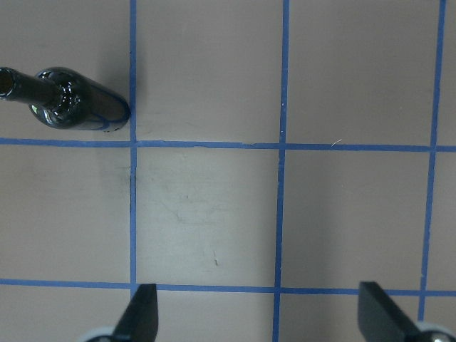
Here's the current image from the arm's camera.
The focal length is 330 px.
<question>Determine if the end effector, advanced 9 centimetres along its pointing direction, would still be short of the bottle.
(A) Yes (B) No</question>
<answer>(A)</answer>
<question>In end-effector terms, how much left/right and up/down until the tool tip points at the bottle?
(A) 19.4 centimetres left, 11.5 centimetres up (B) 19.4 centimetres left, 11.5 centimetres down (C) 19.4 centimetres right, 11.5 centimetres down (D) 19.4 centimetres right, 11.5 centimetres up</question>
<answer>(A)</answer>
